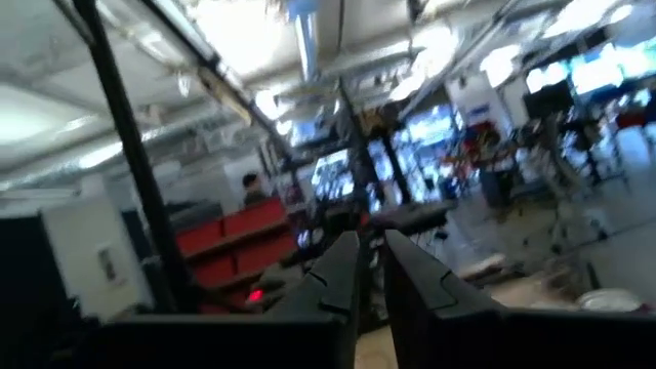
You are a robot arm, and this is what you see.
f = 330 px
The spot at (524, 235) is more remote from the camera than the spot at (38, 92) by 0.55 m.
